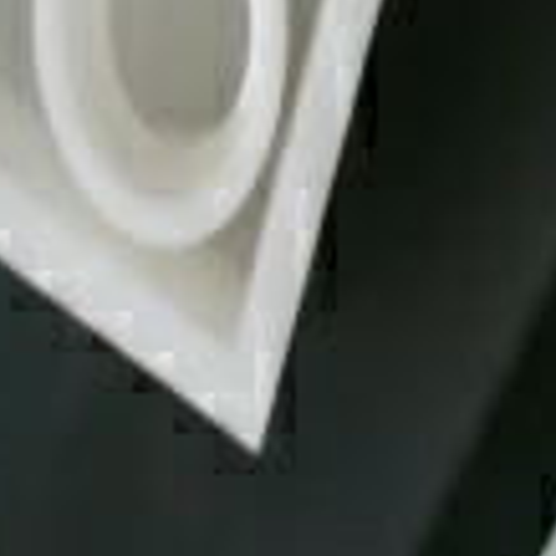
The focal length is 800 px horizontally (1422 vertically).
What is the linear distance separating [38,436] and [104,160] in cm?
4.7

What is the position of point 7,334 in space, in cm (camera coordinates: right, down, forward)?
(-4.7, 0.5, 14.5)

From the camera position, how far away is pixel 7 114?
0.422ft

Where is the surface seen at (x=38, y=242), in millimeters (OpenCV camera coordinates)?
(-33, -3, 114)

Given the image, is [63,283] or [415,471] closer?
[63,283]

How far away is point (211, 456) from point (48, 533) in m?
0.031

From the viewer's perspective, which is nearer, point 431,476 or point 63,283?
point 63,283

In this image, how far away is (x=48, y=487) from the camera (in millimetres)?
149

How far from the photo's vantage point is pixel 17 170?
116mm

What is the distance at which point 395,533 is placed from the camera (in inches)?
5.88

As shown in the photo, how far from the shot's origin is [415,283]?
142 millimetres

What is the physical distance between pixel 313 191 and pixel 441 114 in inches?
1.44

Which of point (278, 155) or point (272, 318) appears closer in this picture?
point (272, 318)

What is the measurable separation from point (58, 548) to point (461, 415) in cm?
7.5

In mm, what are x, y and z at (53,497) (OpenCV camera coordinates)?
(-40, 22, 150)

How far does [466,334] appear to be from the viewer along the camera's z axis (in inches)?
5.64

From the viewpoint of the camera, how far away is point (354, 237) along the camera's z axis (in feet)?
0.463

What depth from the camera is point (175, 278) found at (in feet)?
0.406

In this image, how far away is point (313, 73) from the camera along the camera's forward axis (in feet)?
0.357

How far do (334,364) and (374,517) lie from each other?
1.9 cm

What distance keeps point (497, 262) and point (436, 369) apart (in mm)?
15
